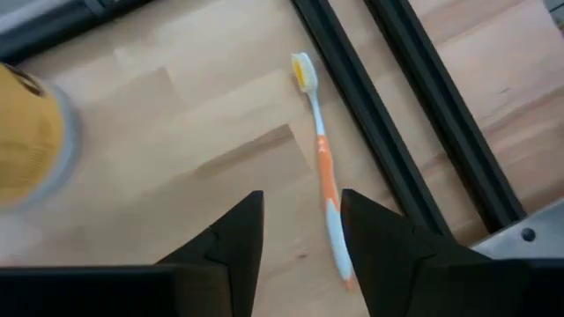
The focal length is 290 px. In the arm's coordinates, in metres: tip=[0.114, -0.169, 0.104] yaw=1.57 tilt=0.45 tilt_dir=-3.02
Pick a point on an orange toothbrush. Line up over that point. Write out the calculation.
Orange toothbrush: pixel (322, 167)
Where the gripper would land: (302, 191)
Gap right in the image ~ 0.016 m
Gap up in the image ~ 0.019 m
Image right, in the arm's axes = (cos(yaw), sin(yaw)) = (cos(1.57), sin(1.57)) = (0.001, 1.000)
Image up, in the arm's axes = (-sin(yaw), cos(yaw)) = (-1.000, 0.001)
Move = gap right * image right + gap up * image up = 0.016 * (0.001, 1.000) + 0.019 * (-1.000, 0.001) = (-0.019, 0.016) m
Target = tip + move = (0.114, -0.169) + (-0.019, 0.016) = (0.095, -0.153) m
Distance to move = sqrt((-0.019)**2 + 0.016**2) = 0.025 m
Lined up before moving (within 0.02 m)? 0.025 >= 0.02, so no
